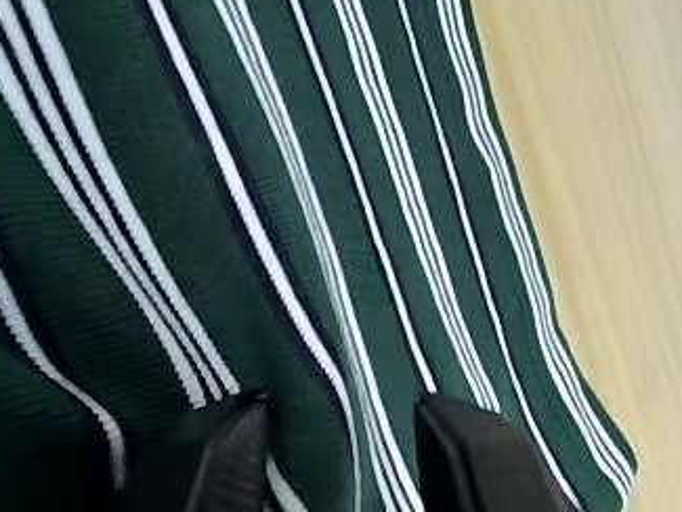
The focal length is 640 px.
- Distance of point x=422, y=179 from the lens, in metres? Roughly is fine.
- about 0.16 m
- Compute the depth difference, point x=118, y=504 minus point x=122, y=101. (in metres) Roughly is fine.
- about -0.04 m
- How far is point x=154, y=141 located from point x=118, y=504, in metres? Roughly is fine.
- about 0.06 m
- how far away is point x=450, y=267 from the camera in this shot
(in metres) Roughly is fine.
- about 0.17 m
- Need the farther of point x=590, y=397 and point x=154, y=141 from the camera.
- point x=590, y=397
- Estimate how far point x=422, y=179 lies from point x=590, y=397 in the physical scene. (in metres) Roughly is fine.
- about 0.09 m
